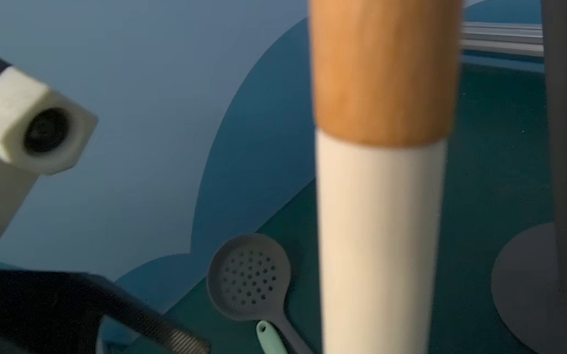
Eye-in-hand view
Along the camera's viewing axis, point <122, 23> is 0.50 m out.
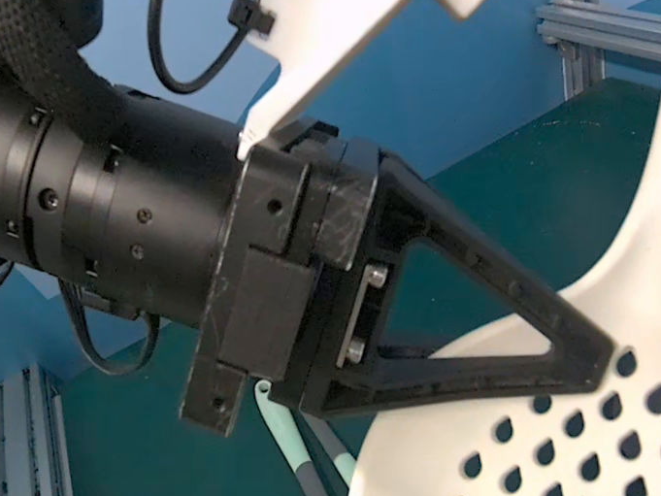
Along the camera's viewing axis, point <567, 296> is 0.19 m out.
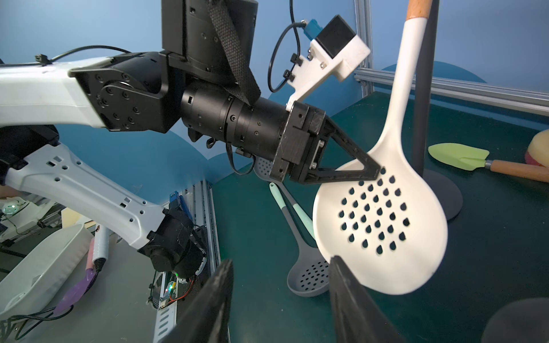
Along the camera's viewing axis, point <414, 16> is 0.17 m out.
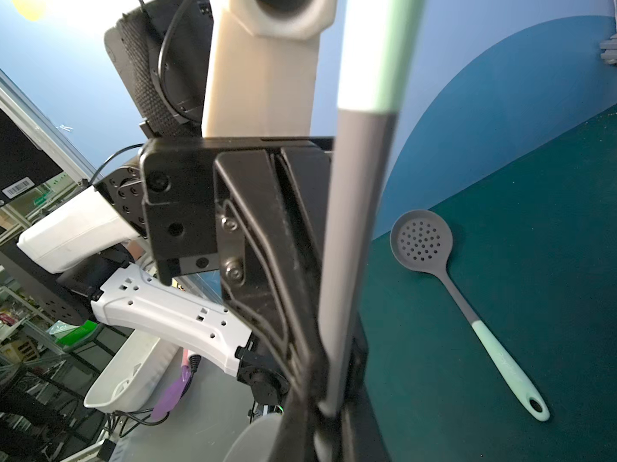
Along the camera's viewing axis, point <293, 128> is 0.13 m out.
